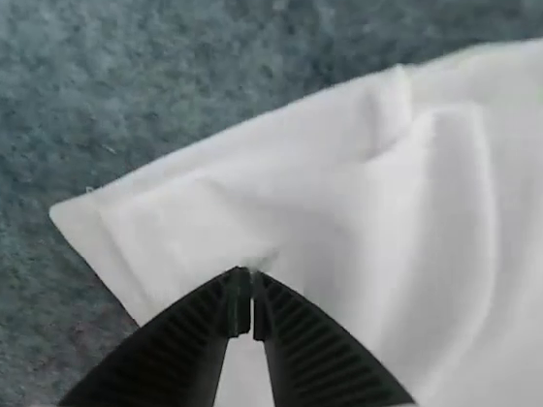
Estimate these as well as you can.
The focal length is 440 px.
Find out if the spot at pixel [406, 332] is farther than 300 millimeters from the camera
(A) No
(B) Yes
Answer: A
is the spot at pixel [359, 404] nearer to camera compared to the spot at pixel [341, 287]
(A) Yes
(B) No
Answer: A
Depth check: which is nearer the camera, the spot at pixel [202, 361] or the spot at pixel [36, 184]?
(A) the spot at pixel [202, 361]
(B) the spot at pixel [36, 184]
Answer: A
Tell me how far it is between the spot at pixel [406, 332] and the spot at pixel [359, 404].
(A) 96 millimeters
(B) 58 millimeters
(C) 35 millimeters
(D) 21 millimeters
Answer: B
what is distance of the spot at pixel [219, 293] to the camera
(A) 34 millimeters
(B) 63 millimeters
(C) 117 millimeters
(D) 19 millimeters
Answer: C
